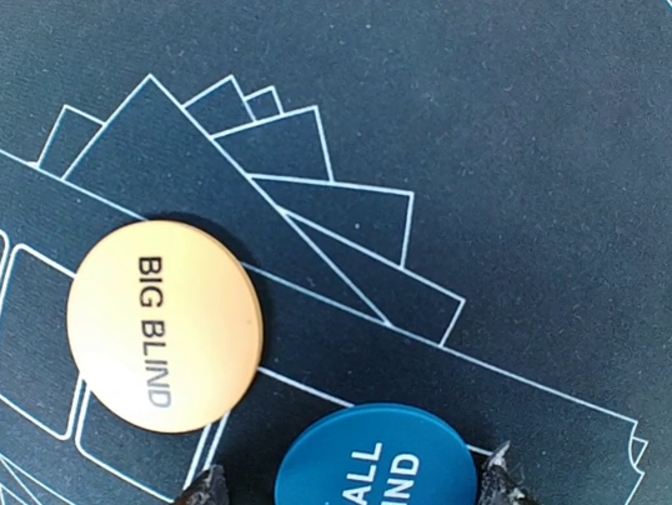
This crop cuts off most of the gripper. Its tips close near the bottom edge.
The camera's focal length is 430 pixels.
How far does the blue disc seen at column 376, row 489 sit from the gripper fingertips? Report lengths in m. 0.007 metres
